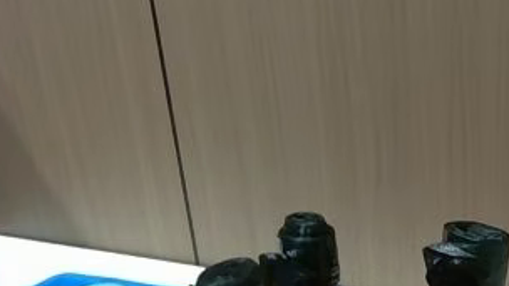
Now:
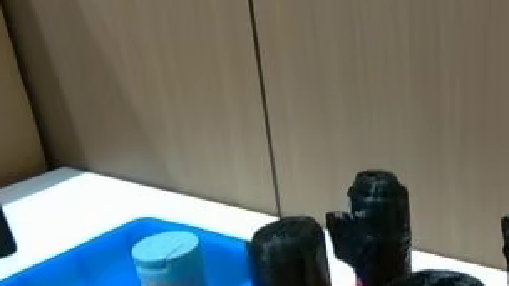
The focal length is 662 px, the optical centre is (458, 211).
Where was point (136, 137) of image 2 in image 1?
[40, 195]
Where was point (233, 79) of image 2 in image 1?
[145, 132]
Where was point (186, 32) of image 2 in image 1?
[94, 88]
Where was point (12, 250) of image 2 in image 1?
out of view
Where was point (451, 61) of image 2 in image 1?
[362, 108]
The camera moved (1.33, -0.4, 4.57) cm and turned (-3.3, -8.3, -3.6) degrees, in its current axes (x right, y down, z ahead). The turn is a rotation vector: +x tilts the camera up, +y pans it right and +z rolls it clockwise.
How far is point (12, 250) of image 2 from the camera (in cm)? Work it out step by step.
Same point in image 1: out of view, so can't triangulate
Estimated depth ≈ 21.8 cm
